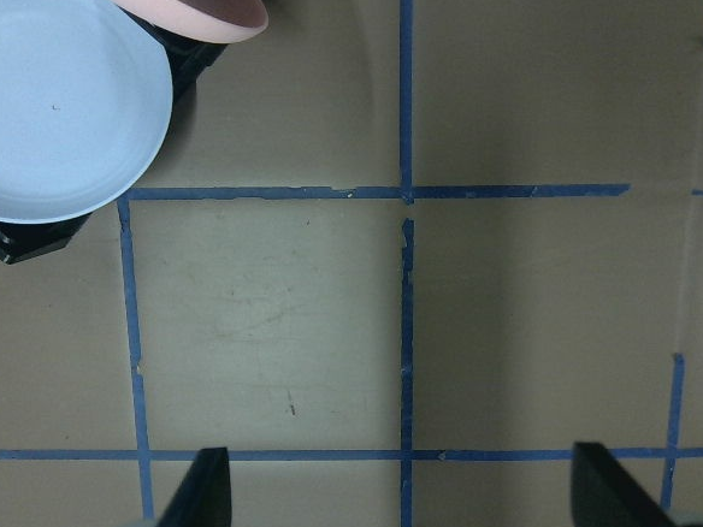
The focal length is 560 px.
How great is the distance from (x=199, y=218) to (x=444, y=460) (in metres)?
0.304

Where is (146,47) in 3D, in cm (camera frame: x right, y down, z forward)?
(-14.9, -15.7, 40.2)

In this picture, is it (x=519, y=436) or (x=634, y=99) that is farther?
(x=519, y=436)

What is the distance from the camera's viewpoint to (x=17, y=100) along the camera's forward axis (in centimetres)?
41.8

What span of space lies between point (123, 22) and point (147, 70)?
0.125 feet

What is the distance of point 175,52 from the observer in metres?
0.397

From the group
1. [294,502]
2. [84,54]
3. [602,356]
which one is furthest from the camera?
[294,502]

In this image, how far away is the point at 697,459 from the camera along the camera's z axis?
0.504 m

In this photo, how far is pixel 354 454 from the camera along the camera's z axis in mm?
504

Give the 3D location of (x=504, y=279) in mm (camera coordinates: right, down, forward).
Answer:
(129, 14, 469)

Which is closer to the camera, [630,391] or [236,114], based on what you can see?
[236,114]

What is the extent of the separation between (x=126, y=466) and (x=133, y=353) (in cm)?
11.0

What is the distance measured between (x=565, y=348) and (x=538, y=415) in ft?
0.216

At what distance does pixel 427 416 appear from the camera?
1.629ft

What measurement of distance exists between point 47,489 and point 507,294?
0.452 m

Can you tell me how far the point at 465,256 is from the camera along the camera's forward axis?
46.5 cm

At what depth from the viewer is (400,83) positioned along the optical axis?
0.436m

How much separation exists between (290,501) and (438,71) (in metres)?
0.398

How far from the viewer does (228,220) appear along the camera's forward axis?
46.0cm

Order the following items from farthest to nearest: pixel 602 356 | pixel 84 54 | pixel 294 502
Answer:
pixel 294 502 → pixel 602 356 → pixel 84 54

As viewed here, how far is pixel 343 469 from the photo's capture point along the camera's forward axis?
0.508 meters

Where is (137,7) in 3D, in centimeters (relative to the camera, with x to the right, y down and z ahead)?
(-10.4, -12.5, 27.1)

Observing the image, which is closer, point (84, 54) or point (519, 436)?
point (84, 54)
